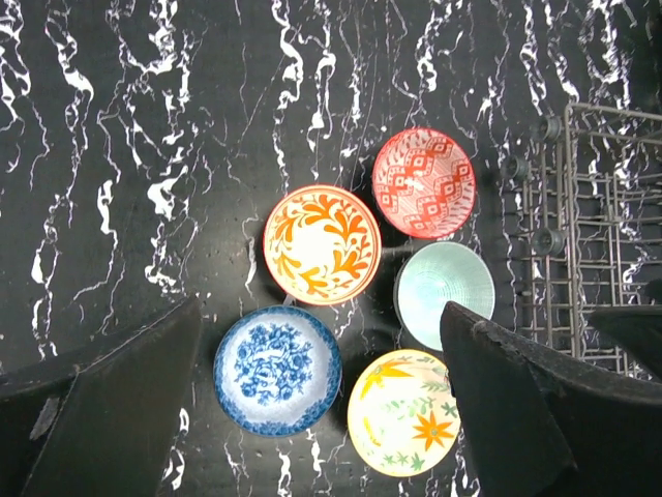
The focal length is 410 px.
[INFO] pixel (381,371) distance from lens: 432 mm
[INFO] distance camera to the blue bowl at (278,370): 411 mm
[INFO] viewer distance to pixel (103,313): 384 mm
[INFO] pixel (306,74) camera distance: 459 mm
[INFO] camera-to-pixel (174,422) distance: 124 mm
